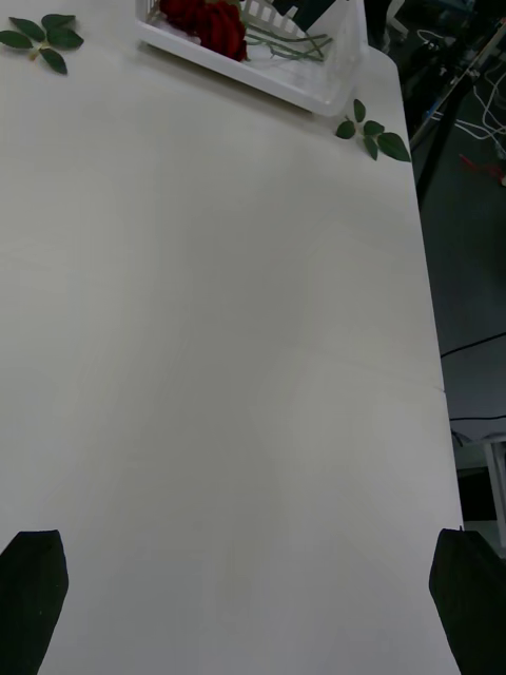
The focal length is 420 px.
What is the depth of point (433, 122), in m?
1.08
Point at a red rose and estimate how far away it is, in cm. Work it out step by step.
Location: (220, 26)
Edges: (195, 30), (245, 30)
Size in pixels = 245 - 195 = 50 px
Physical size ≈ 8.2 cm
Distance from the camera = focal length * physical size / size in pixels = 420 * 8.2 / 50 = 68.9 cm
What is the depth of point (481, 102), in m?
3.02
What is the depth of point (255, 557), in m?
0.33
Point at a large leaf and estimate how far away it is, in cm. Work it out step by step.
Location: (394, 146)
Edges: (385, 133), (398, 159)
Size in pixels = sqrt((398 - 385)^2 + (159 - 133)^2) = 29 px
Physical size ≈ 5.3 cm
Distance from the camera = focal length * physical size / size in pixels = 420 * 5.3 / 29 = 76.8 cm
